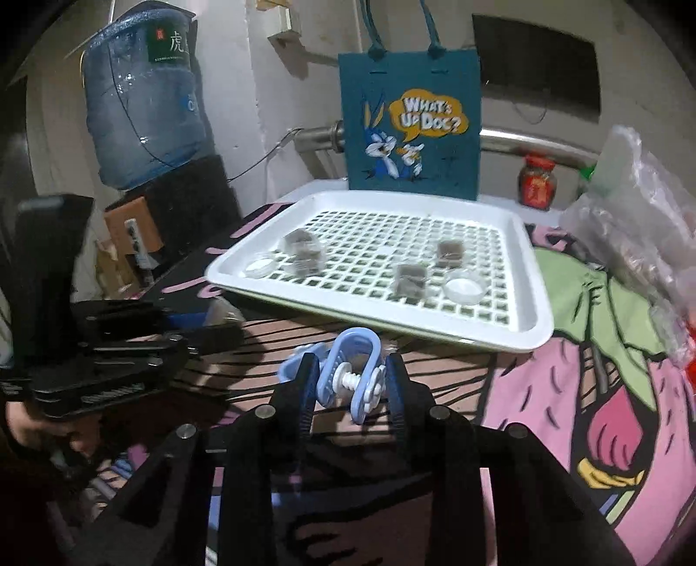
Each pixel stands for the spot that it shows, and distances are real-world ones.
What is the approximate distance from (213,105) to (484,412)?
0.726m

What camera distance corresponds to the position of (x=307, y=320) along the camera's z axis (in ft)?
0.761

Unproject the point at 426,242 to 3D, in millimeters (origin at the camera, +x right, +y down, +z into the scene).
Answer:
(89, -58, 299)

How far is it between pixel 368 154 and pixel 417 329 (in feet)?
1.362

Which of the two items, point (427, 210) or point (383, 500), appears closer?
point (383, 500)

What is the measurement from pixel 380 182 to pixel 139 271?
57.3cm

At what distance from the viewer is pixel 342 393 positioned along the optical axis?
115 mm

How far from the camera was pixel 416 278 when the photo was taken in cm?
21.4

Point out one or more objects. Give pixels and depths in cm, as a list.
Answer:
- pale blue plastic clip [353, 375]: 11.5 cm
- teal bag [409, 126]: 40.9 cm

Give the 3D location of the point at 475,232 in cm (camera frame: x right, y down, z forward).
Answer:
(16.3, -7.8, 31.5)

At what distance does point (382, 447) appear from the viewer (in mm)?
138

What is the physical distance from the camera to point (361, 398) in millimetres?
104

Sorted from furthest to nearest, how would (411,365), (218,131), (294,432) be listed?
(218,131) > (411,365) > (294,432)

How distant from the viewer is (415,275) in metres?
0.218

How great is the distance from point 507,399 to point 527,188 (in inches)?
17.19

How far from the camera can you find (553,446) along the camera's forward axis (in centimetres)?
11.0

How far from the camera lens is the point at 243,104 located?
0.437 metres

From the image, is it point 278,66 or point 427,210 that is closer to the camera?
point 427,210
